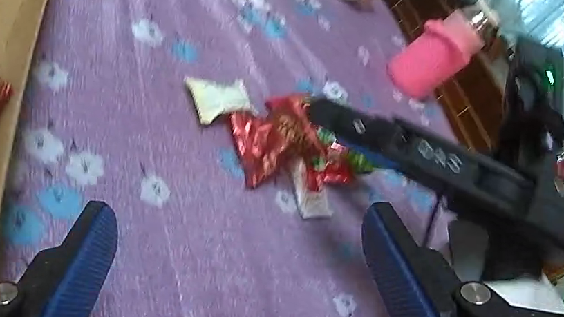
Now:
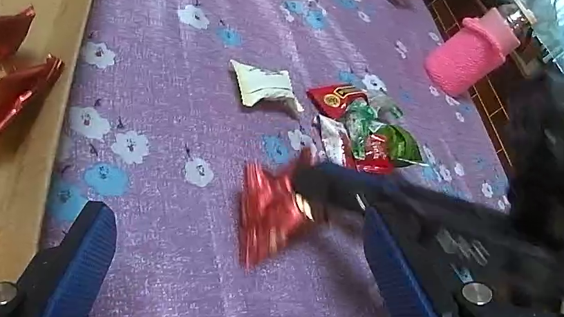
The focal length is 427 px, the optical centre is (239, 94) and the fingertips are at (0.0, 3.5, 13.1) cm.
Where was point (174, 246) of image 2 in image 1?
[131, 267]
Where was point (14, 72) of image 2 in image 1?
out of view
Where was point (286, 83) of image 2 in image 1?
[243, 95]
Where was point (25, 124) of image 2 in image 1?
out of view
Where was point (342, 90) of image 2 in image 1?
[301, 99]
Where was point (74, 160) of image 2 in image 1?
[29, 184]
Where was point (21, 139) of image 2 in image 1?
out of view
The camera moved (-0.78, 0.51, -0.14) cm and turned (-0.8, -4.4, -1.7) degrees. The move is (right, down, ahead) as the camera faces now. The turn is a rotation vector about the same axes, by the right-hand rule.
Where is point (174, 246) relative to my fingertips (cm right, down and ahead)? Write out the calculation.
Match in image 1: (131, 267)
Lens distortion: too large to triangulate
Estimated depth ≈ 18.4 cm
Right of the camera ≈ -3.0 cm
Down from the camera ≈ 6.9 cm
Offset = (right, down, depth) - fingertips = (-3.0, 6.9, 18.4) - (0.0, 3.5, 13.1) = (-3.0, 3.4, 5.3) cm
Between the fingers? no
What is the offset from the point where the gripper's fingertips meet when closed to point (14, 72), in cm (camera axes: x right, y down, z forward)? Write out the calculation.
Match in image 1: out of view, so can't triangulate
Estimated depth ≈ 14.6 cm
Right of the camera ≈ -8.5 cm
Down from the camera ≈ -0.8 cm
Offset = (right, down, depth) - fingertips = (-8.5, -0.8, 14.6) - (0.0, 3.5, 13.1) = (-8.5, -4.3, 1.5) cm
Between the fingers? no
